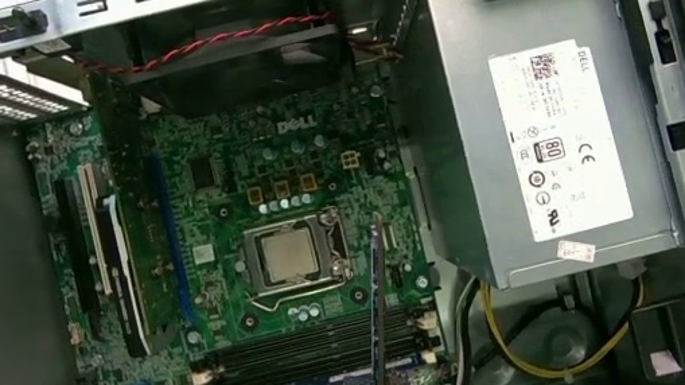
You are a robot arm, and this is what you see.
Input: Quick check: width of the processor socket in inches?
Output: 2.6
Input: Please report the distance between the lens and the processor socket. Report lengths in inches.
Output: 13.9
